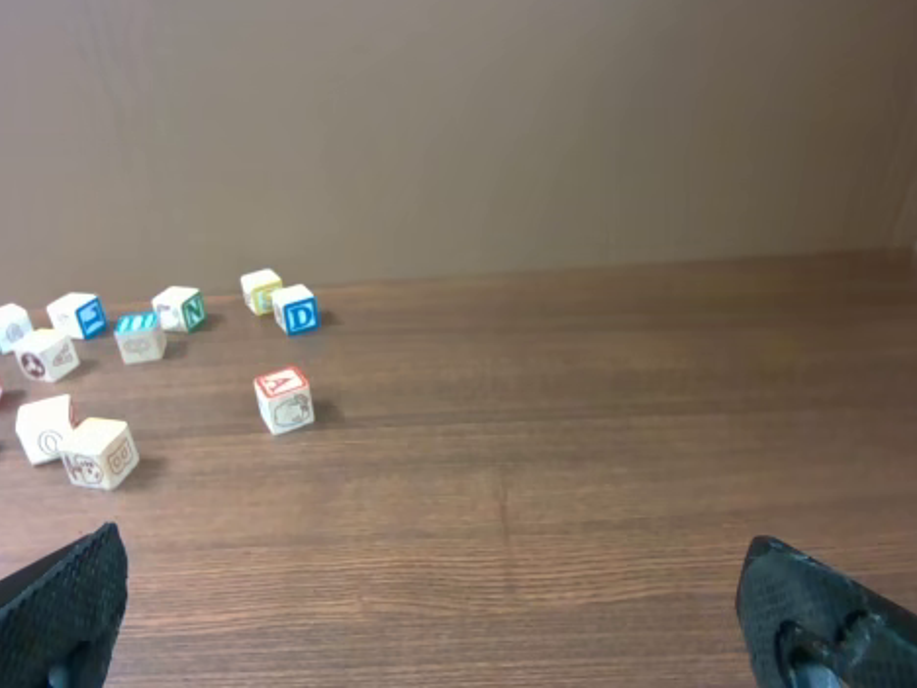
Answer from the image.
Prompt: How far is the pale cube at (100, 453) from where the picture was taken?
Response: 37.4cm

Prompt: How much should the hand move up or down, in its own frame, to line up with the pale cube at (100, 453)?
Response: 14.9cm down

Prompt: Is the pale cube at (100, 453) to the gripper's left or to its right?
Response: left

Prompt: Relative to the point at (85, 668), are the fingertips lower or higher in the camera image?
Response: higher

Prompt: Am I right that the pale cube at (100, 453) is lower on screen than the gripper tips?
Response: no

